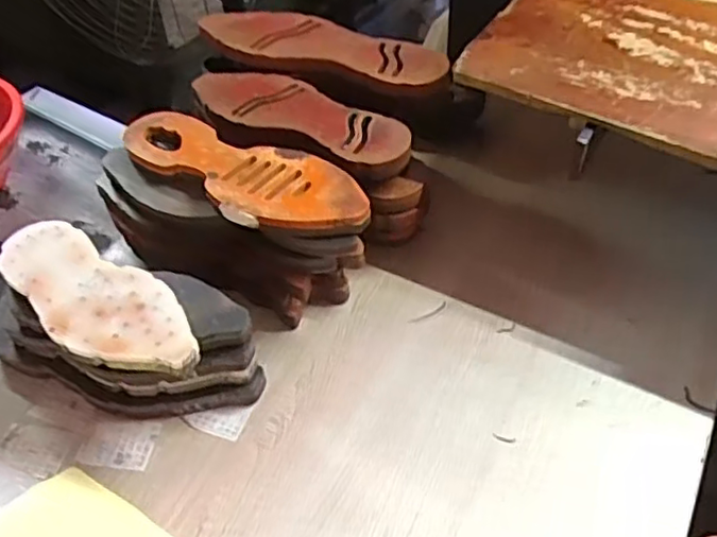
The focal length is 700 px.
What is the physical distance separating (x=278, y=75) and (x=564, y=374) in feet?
1.510

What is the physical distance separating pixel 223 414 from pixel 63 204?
2.833ft

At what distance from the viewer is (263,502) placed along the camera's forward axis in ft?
2.019

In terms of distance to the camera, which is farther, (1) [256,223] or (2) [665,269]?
(2) [665,269]

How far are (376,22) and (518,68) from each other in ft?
7.229

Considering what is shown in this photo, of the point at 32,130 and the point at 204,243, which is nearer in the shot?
the point at 204,243

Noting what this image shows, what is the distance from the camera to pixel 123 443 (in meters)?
0.665

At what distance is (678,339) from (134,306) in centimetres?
53.0

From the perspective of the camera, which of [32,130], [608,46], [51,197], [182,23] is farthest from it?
[32,130]

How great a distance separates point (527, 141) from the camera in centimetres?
92.7

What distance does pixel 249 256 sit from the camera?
2.348 feet

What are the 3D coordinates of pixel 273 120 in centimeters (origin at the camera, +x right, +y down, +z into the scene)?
(-9.3, -16.1, 76.5)

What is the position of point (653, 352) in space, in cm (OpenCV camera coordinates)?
(29.3, 8.4, 69.4)

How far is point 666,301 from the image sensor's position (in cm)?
74.9

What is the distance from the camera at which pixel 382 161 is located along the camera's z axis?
0.716 meters

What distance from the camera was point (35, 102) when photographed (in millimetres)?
1683

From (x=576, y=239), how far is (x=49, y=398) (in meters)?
0.600

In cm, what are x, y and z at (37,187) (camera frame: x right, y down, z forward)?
(-65.1, -16.5, 143.0)

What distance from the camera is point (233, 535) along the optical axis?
598 millimetres

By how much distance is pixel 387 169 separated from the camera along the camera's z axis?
0.721 m

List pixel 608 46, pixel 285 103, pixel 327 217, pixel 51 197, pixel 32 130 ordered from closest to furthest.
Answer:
pixel 327 217, pixel 608 46, pixel 285 103, pixel 51 197, pixel 32 130

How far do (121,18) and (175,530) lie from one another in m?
0.813

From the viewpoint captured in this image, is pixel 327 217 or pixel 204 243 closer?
pixel 327 217
